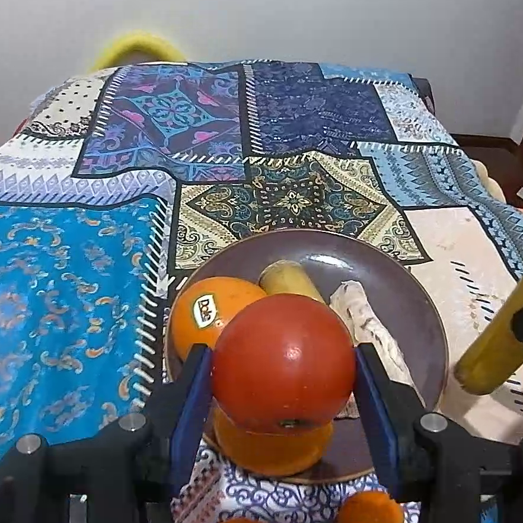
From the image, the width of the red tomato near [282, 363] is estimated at 0.043 metres.
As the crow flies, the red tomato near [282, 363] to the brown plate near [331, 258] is 0.199 metres.
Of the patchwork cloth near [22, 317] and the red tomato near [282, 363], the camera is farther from the patchwork cloth.
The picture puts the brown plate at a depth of 0.290 metres.
